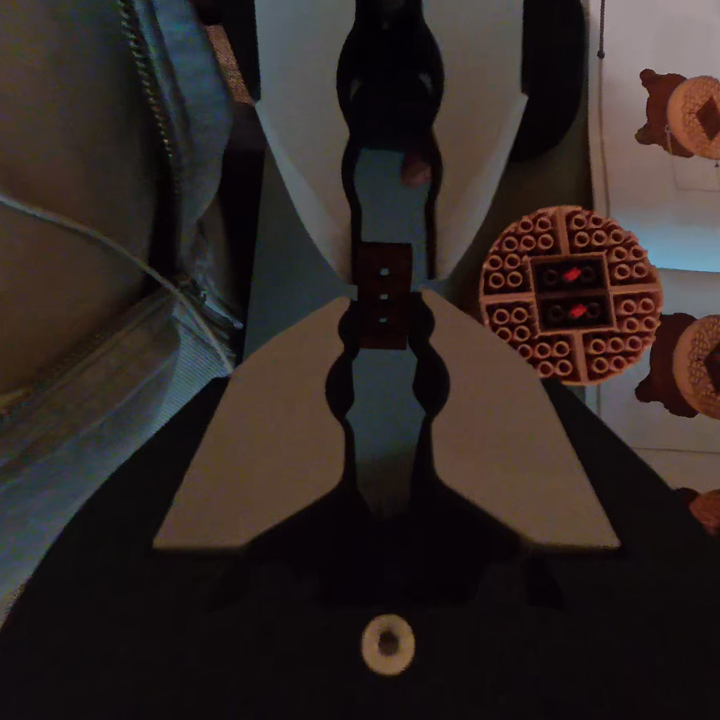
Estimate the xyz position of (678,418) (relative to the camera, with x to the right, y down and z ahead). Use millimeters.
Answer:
(175, 31, 233)

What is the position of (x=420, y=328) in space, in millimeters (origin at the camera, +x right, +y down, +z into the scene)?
(16, -9, 114)

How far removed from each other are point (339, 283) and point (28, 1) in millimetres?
156

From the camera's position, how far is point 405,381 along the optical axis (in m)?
0.241

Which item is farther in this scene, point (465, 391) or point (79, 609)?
point (465, 391)

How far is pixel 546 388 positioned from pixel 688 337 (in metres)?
0.208

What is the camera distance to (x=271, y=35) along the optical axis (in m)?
0.113

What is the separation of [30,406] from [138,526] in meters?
0.096

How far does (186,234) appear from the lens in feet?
0.677

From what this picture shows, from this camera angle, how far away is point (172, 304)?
0.711ft

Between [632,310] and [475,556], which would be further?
[632,310]

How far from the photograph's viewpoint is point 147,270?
0.196 meters

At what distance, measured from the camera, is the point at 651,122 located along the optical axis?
0.246 m

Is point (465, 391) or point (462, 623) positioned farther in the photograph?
point (465, 391)

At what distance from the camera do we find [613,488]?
0.227ft

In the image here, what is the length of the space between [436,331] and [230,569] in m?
0.067

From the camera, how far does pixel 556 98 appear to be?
0.240m

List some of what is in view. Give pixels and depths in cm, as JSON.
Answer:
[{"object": "small dark brown brick", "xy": [382, 299], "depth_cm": 13.2}, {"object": "round tan studded assembly", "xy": [571, 293], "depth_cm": 18.6}]
